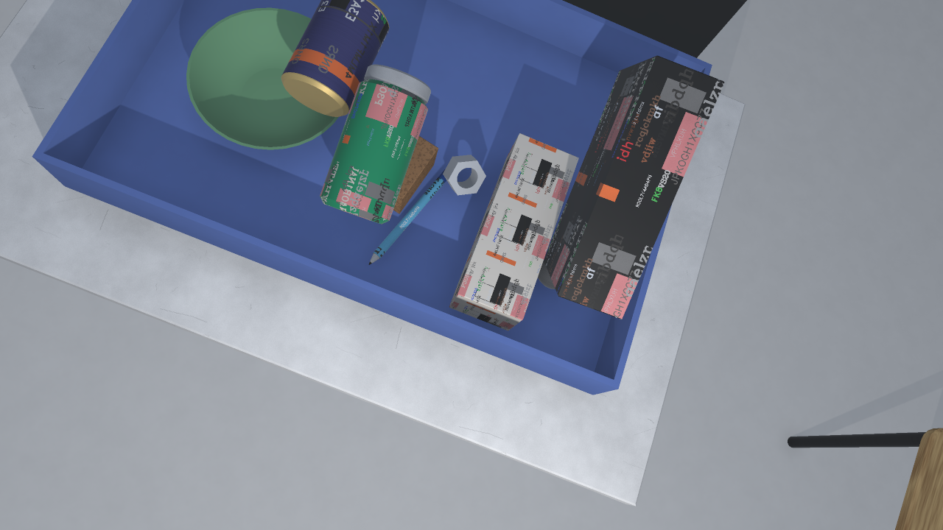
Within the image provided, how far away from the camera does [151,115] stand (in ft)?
2.41

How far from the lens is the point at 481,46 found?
32.52 inches

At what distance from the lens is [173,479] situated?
4.799ft

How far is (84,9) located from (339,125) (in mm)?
312

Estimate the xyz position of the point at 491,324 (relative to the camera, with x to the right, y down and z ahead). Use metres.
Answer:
(0.022, 0.065, 0.736)

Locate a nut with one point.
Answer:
[472, 179]

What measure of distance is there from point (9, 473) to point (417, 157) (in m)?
1.27

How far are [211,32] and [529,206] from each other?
388 mm

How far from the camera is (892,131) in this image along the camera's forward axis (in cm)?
203.4

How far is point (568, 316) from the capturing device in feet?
2.47

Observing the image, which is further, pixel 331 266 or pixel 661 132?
pixel 331 266

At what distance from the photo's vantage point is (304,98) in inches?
27.43

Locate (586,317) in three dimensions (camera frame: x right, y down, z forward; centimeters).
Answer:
(12.9, 5.9, 75.6)

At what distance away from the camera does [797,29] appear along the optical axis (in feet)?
6.81

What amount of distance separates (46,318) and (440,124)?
1.19 meters

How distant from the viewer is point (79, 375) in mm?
1487

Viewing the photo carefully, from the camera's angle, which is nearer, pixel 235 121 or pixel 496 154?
pixel 235 121

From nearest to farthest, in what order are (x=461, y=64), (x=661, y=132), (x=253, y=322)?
1. (x=661, y=132)
2. (x=253, y=322)
3. (x=461, y=64)
